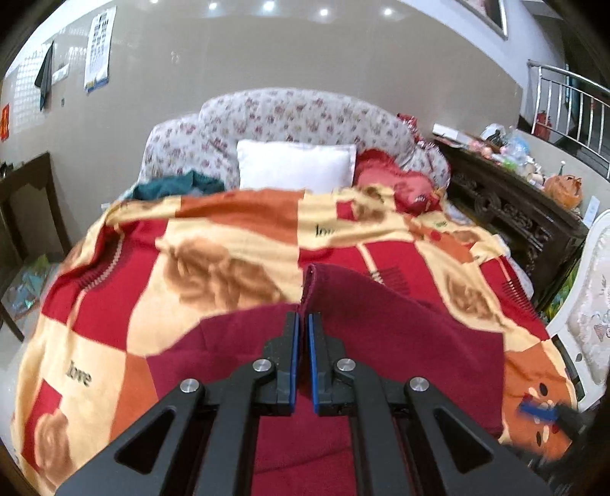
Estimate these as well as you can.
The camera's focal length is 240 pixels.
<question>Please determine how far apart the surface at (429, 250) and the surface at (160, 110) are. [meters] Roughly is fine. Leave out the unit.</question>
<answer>1.22</answer>
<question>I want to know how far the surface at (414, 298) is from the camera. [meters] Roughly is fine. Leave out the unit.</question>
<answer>0.36</answer>
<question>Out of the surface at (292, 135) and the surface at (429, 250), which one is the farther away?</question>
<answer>surface at (292, 135)</answer>
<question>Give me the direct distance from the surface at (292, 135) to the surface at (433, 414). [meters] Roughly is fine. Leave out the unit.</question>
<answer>0.86</answer>
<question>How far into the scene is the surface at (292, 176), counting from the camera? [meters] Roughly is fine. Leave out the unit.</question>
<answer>0.70</answer>
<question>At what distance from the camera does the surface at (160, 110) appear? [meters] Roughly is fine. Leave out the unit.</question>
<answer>0.80</answer>
